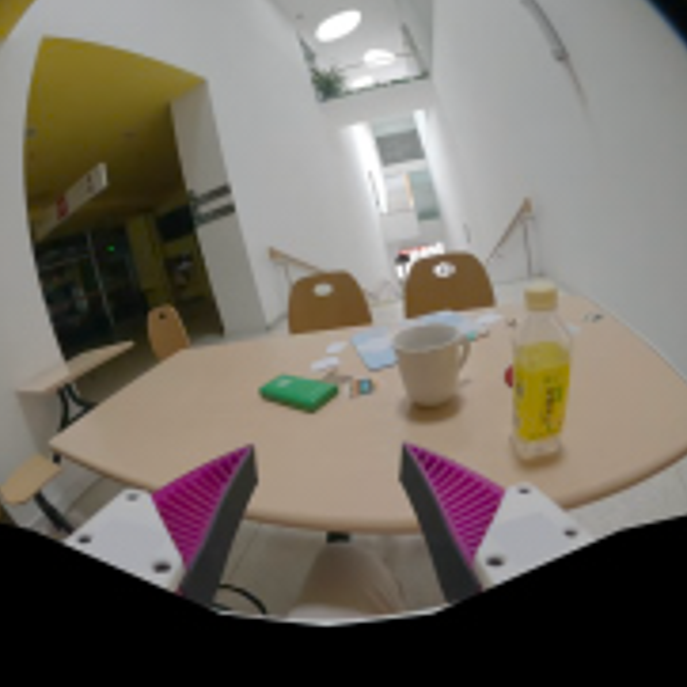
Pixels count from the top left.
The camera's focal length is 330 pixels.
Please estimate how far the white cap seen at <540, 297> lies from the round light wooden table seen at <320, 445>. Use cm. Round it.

30 cm

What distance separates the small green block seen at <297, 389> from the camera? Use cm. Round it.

53 cm

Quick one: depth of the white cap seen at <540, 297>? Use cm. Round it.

25 cm

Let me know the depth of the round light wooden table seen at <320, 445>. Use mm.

405 mm

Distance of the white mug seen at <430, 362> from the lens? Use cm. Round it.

39 cm

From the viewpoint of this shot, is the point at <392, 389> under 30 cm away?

no

